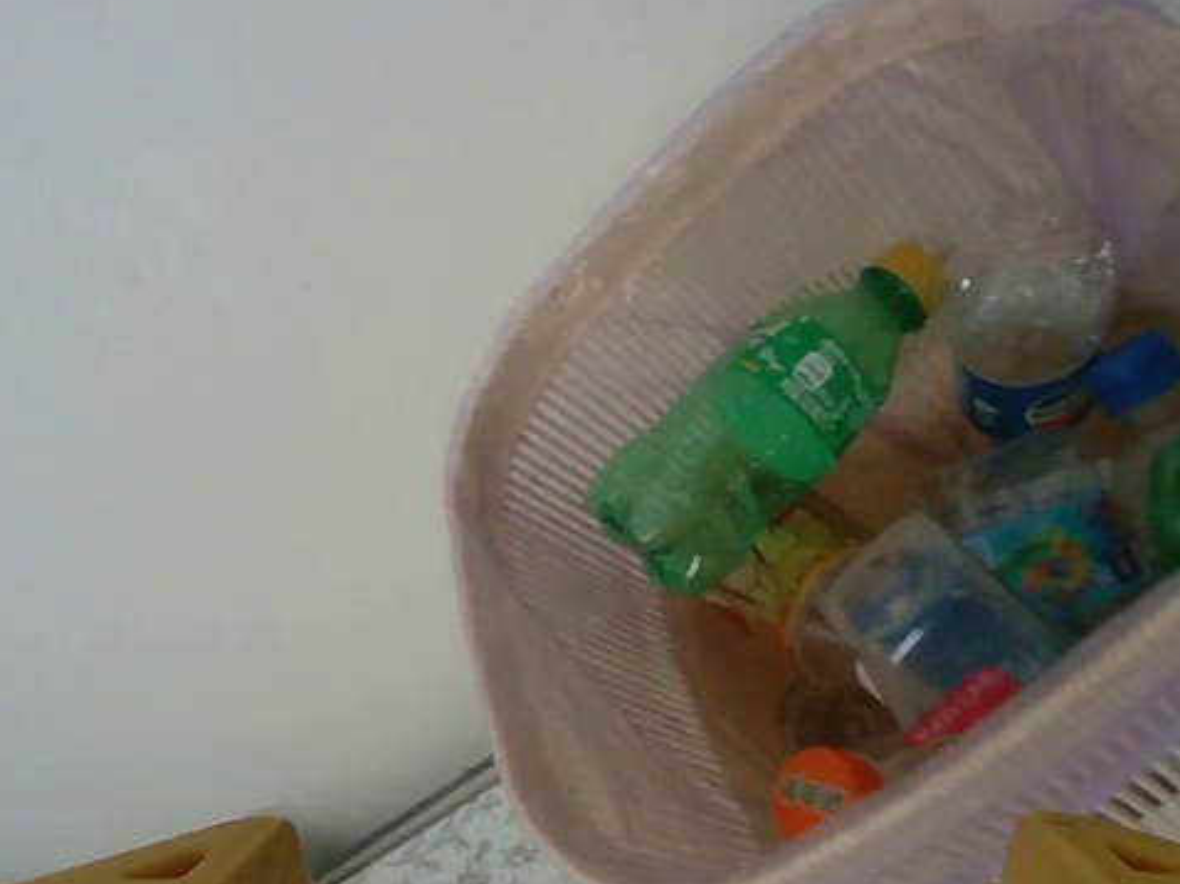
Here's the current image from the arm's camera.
Prompt: I'd like to know the width of the green bottle @ [734, 453]. Give it in metres. Roughly is fine. Format: JSON
Response: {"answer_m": 0.06}

Prompt: Estimate the distance between the camera and the beige-pink bin @ [573, 628]. Give it in metres. Roughly is fine. Format: JSON
Response: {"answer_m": 0.33}

Prompt: what depth is the green bottle @ [734, 453] at
Give it in metres. Roughly is fine. Format: JSON
Response: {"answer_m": 0.35}

